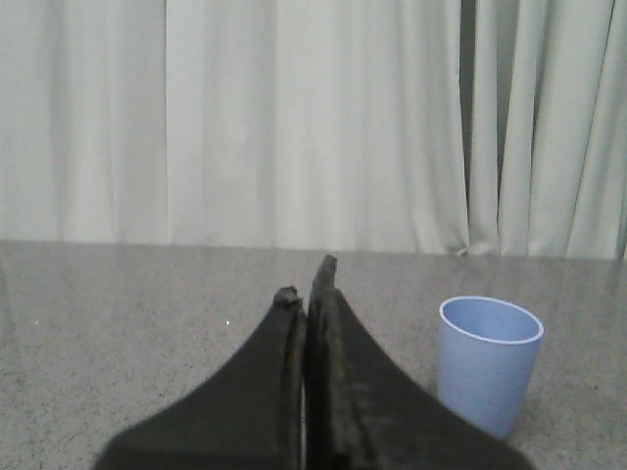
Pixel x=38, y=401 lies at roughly 42.7 centimeters from the camera.
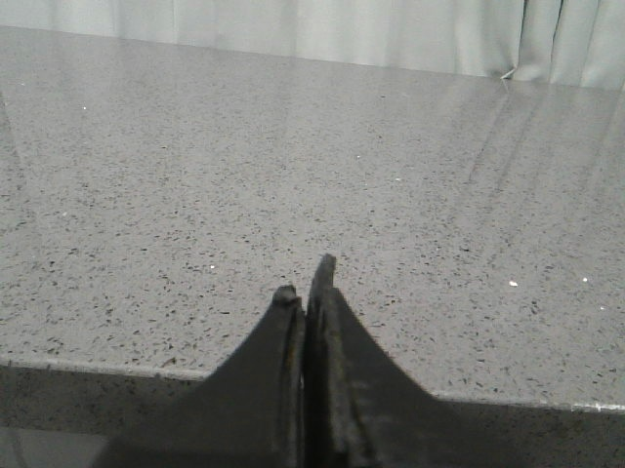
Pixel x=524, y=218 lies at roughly 33.1 centimeters from the camera.
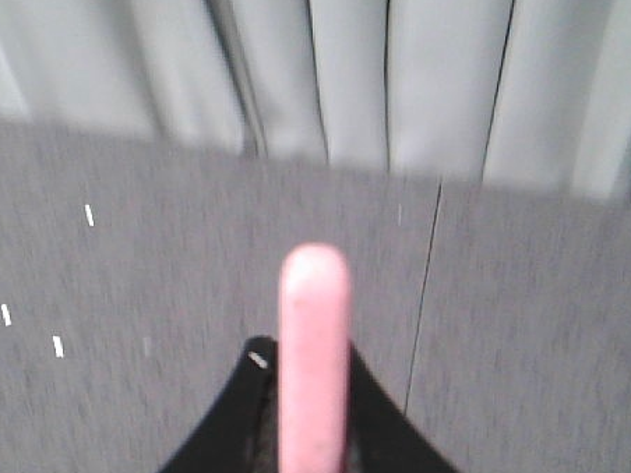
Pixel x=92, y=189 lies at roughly 52.3 centimeters from the camera.
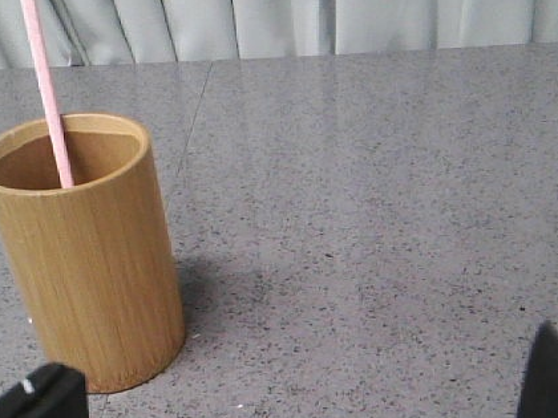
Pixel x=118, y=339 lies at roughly 33.8 centimeters from the camera.
